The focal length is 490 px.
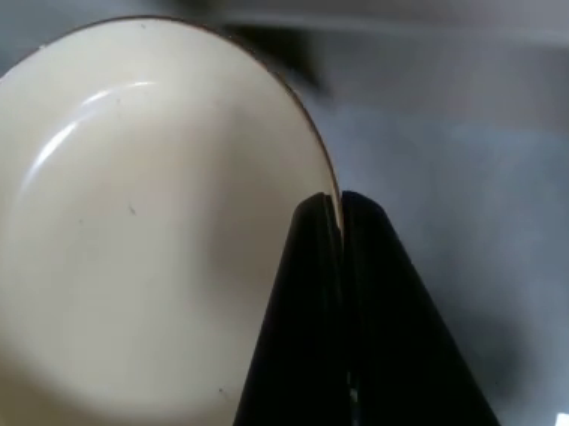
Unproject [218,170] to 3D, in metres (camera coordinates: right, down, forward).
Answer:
(-0.021, -0.013, 0.156)

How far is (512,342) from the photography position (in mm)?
648

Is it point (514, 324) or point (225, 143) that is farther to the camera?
point (514, 324)

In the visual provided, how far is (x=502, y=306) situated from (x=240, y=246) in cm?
60.0

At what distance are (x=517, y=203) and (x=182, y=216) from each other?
0.589 meters

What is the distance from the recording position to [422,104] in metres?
0.579

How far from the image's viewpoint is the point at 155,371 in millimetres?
161

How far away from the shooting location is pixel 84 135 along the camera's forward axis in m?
0.173

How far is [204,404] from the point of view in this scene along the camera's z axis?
154 millimetres

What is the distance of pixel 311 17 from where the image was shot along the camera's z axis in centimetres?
34.8

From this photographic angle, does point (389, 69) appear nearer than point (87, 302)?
No

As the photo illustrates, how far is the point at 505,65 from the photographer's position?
52.0 centimetres

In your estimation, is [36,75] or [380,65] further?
[380,65]

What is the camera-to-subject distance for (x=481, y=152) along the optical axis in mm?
650

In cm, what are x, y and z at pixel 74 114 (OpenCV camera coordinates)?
(-7.2, -3.4, 17.2)

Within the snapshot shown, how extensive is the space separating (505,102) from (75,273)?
498 mm

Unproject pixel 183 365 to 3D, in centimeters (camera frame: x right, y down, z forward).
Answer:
(-3.2, 4.9, 15.9)

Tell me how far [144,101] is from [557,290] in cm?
62.1

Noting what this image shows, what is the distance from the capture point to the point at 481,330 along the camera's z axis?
2.194 ft

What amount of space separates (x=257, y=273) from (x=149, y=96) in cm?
6.8

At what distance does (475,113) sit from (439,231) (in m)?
0.204
